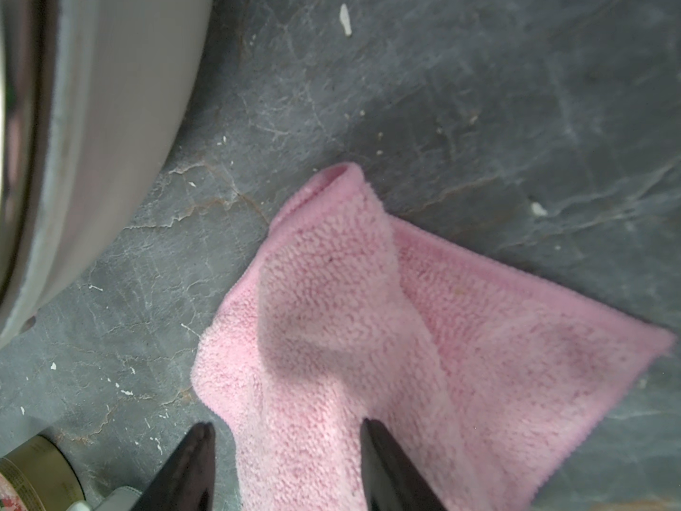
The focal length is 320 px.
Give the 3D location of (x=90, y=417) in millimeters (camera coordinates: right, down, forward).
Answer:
(-208, 126, 234)

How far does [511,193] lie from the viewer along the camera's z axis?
0.350ft

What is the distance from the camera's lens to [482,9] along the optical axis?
9.8cm

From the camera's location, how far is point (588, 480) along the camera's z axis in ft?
0.397

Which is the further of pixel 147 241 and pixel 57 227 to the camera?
pixel 147 241

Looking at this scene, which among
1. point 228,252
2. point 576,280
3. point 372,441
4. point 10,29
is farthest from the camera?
point 228,252

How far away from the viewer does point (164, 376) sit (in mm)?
186

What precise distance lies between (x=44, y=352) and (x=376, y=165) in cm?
31.2

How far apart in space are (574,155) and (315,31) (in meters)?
0.087

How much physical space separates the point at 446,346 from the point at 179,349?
145 mm

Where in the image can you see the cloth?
(408, 348)

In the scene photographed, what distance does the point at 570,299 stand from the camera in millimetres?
108

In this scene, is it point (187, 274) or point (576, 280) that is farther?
point (187, 274)

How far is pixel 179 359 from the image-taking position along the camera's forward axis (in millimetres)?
178

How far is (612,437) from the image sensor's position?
0.379 feet

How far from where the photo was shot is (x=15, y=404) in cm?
28.8

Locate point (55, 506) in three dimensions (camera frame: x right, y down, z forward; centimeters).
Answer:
(-26.1, 21.6, 25.1)

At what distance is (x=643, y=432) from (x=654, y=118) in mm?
84
